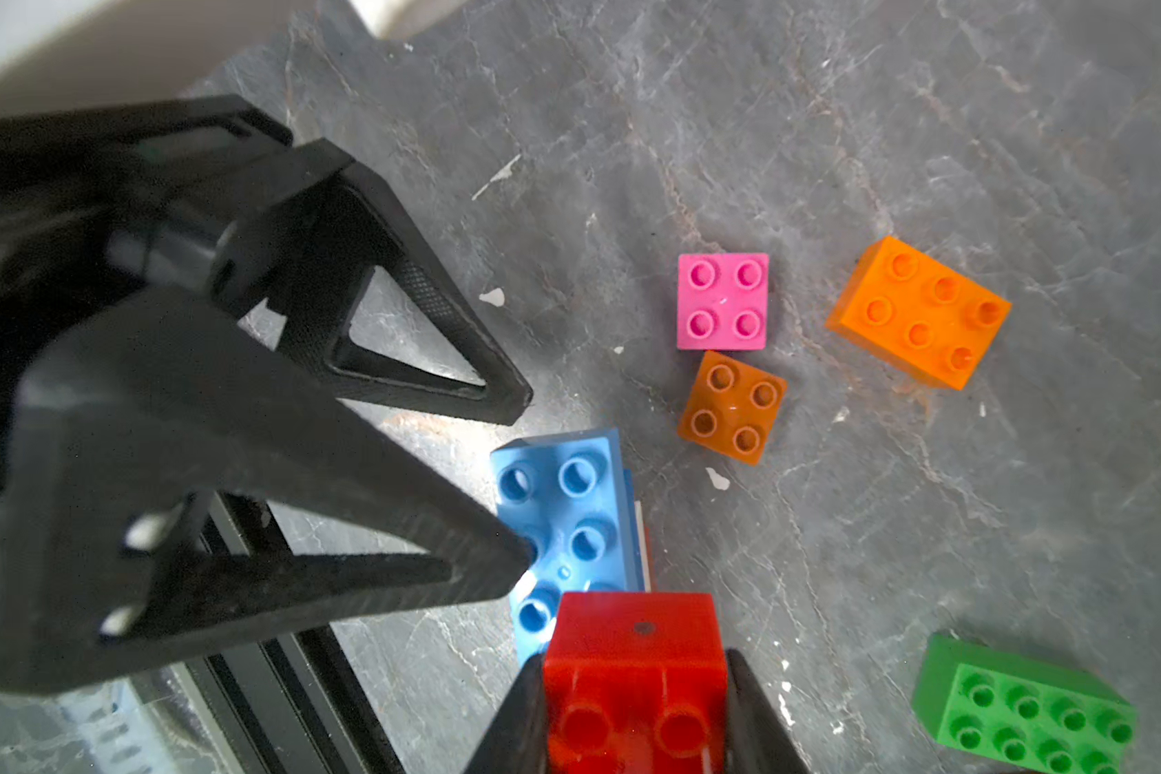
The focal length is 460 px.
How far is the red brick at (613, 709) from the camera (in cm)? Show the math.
True span ~ 3.1 cm
Endpoints: (548, 709), (726, 709)
Span in pixels = 726 - 548 = 178 px
Depth = focal length * true span / span in pixels = 460 * 3.1 / 178 = 8.0 cm
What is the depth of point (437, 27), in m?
0.184
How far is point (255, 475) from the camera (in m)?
0.065
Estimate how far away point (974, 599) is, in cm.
18.7
